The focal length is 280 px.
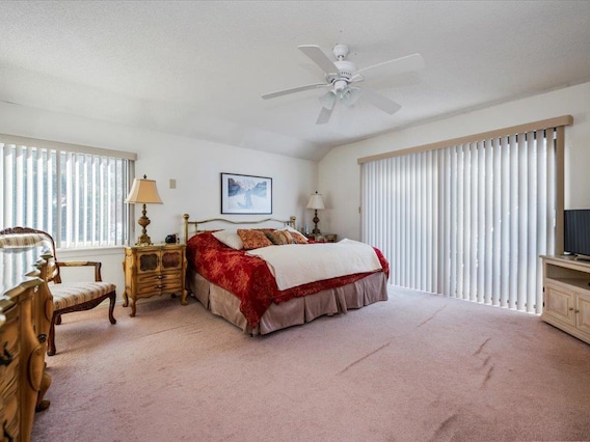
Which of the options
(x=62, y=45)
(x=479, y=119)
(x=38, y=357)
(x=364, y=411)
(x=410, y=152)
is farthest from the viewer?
(x=410, y=152)

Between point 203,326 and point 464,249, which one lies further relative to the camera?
point 464,249

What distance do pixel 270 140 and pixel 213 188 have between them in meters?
1.36

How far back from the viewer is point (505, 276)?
353cm

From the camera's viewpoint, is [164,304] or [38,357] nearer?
[38,357]

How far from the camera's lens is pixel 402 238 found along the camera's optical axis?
476 centimetres

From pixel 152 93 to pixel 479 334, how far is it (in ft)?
14.8

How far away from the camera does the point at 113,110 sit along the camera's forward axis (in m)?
3.75

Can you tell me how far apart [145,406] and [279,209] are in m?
4.20

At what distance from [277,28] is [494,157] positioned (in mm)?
3220

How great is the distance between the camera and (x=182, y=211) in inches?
179

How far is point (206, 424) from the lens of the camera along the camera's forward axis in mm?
1655

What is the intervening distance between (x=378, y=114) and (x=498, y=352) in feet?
10.4

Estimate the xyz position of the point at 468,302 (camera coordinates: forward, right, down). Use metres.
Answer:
(3.79, 2.42, 1.13)

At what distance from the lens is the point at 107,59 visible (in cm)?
269

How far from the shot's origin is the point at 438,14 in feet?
6.50

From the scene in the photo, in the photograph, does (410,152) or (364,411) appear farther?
(410,152)

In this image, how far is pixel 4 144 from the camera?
3.31 m

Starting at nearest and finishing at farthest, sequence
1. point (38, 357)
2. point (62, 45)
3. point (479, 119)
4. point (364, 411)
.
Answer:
point (38, 357)
point (364, 411)
point (62, 45)
point (479, 119)

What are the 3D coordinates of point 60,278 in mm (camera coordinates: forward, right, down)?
(3371, -2706, 670)

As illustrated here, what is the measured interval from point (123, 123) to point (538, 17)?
4665 mm

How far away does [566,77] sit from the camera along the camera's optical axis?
2844mm

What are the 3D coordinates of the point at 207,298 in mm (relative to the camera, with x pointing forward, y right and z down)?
(3643, -1115, 992)
